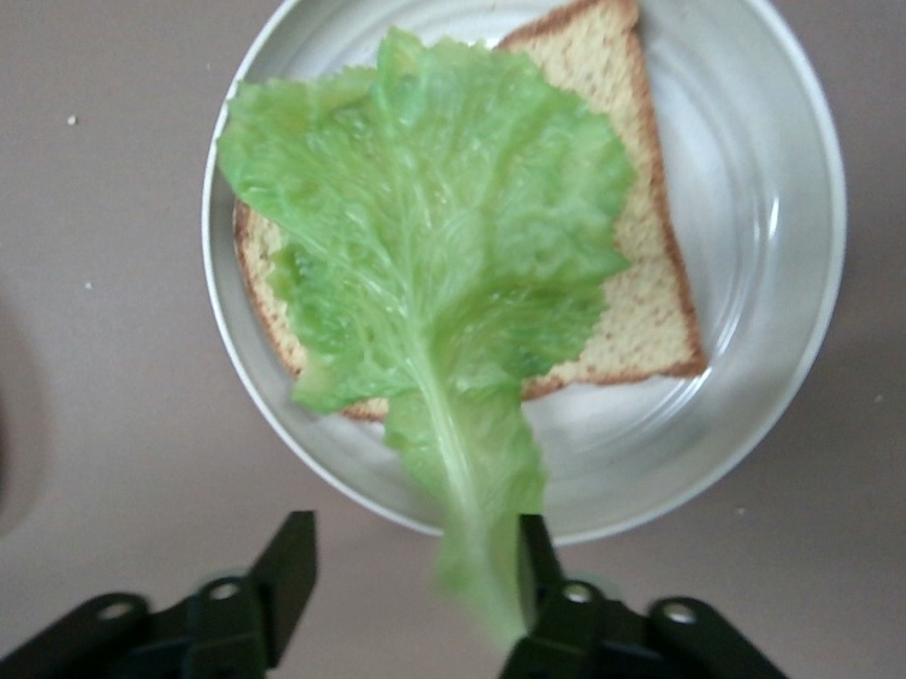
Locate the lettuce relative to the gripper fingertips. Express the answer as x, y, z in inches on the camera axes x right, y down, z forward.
[0.1, -3.3, -0.5]
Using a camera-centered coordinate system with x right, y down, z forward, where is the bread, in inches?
[2.0, -0.7, 6.7]
